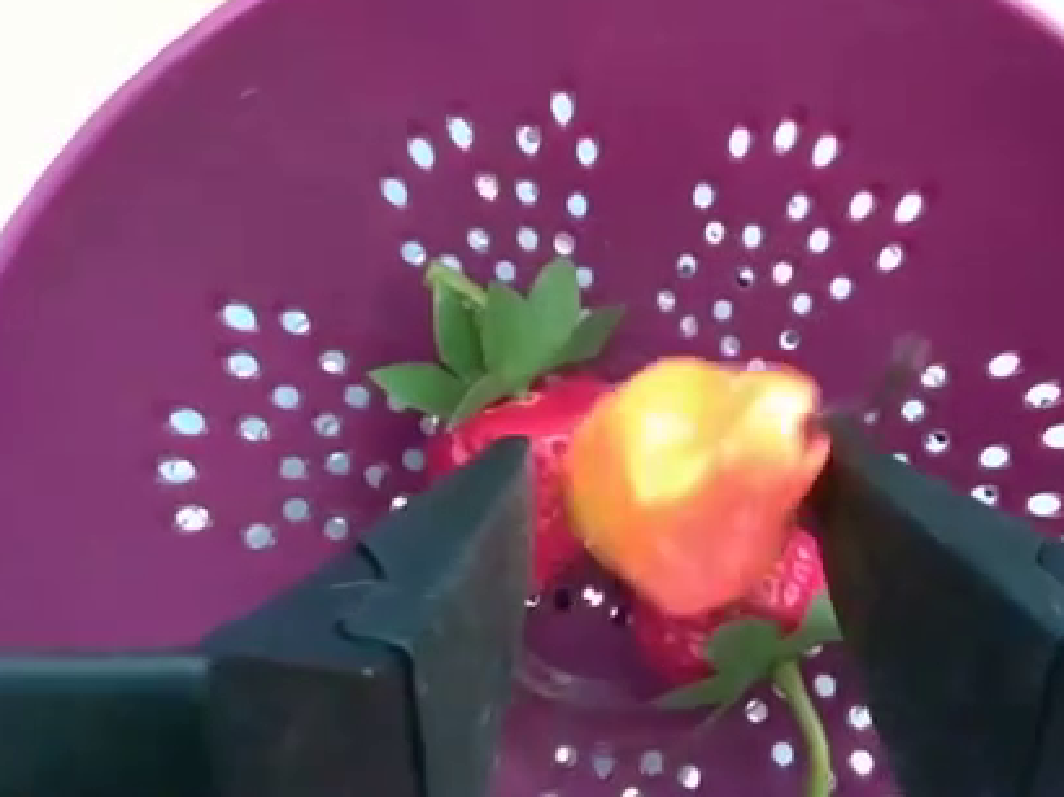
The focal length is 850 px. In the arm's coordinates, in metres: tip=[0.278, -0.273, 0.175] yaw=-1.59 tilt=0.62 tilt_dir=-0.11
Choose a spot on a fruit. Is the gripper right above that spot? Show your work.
Fruit: at (691, 484)
Going straight down, the gripper lands at: (692, 478)
Error right in the image: about -0.001 m
Error up in the image: about -0.001 m
Image right, in the arm's axes = (cos(yaw), sin(yaw)) = (cos(-1.59), sin(-1.59)) = (-0.019, -1.000)
Image up, in the arm's axes = (-sin(yaw), cos(yaw)) = (1.000, -0.019)
Move = error right * image right + error up * image up = -0.001 * (-0.019, -1.000) + (-0.001) * (1.000, -0.019) = (-0.001, 0.001) m
New position = tip + move = (0.278, -0.273) + (-0.001, 0.001) = (0.277, -0.272) m
Length of the move = sqrt((-0.001)^2 + 0.001^2) = 0.001 m
Lined up (within 0.02 m)? 0.001 < 0.02, so yes
